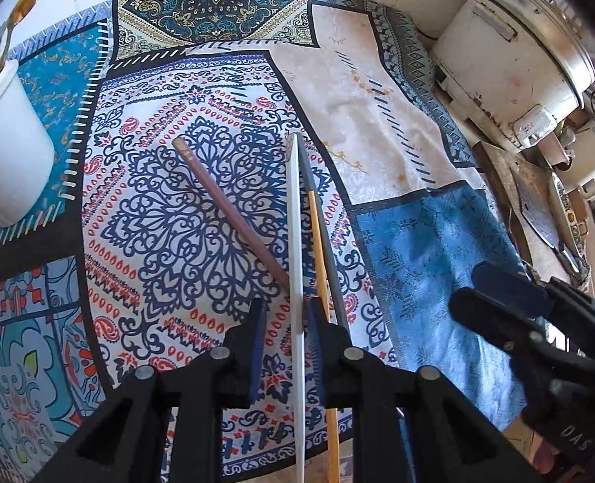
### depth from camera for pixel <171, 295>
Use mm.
117mm

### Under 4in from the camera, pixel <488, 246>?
no

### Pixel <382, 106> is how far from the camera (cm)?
22.2cm

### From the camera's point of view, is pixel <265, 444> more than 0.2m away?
no

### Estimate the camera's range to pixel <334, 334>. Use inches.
3.5in

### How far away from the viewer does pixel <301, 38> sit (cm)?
23.4cm

